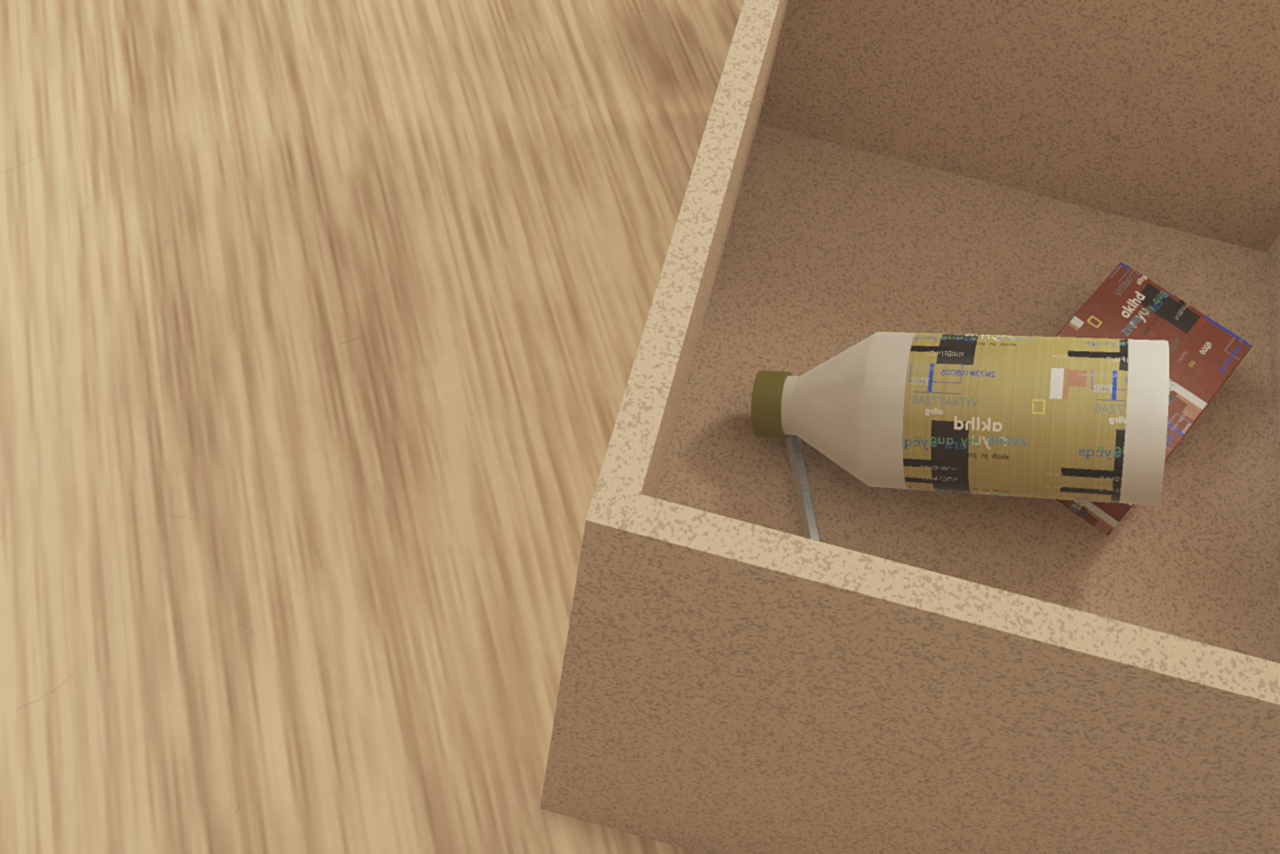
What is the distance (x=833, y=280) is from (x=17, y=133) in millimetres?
410

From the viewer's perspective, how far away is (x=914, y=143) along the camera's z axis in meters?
0.717

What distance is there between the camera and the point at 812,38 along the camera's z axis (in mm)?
678

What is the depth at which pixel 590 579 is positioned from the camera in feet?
1.173

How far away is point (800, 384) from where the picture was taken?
589mm

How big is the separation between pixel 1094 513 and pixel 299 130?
431mm

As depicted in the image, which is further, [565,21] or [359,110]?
[565,21]

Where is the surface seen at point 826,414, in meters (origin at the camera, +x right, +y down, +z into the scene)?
(0.079, -0.005, 0.574)

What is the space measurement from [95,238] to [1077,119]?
48.1 centimetres

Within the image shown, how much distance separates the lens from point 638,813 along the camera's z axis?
49.4 centimetres

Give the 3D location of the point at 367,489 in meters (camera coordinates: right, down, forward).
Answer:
(-0.117, 0.027, 0.583)

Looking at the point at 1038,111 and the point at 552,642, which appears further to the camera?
the point at 1038,111

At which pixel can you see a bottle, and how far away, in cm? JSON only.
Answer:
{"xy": [983, 414], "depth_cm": 54.4}

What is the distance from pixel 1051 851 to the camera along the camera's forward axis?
43.2cm

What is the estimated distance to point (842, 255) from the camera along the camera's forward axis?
0.685 meters

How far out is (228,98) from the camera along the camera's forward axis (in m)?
0.702

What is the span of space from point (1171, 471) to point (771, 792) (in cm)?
29.3
